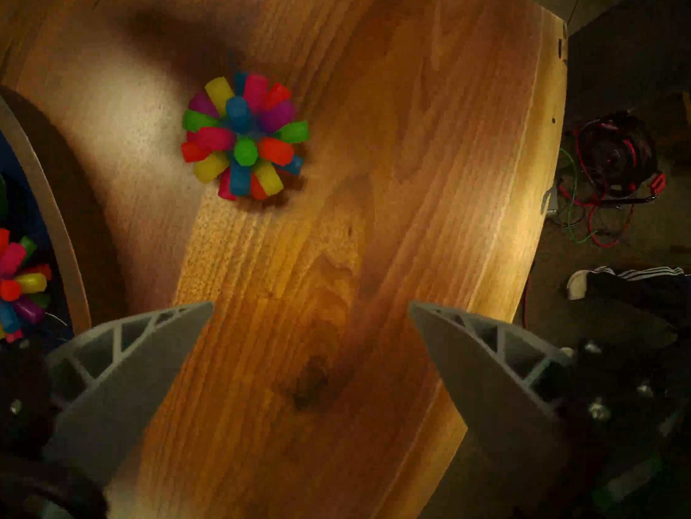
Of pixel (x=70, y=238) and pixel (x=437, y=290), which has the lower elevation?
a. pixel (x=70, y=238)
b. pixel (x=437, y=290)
b.
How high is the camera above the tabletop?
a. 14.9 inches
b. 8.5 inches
b.
